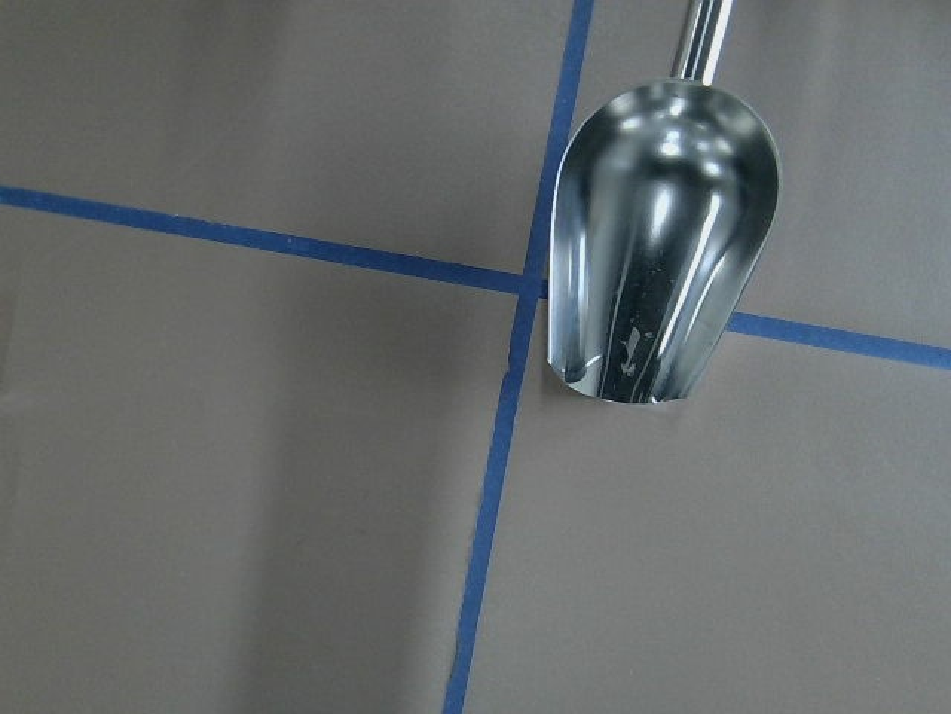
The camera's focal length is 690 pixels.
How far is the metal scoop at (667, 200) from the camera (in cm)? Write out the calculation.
Physical span ~ 9.7 cm
Opposite edges: (554, 184), (773, 215)
Apparent span = sqrt((773 - 554)**2 + (215 - 184)**2) = 221 px
Depth = focal length * physical span / apparent span = 690 * 9.7 / 221 = 30.3 cm
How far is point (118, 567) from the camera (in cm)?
36.2
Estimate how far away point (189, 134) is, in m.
0.359
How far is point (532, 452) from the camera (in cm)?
34.7
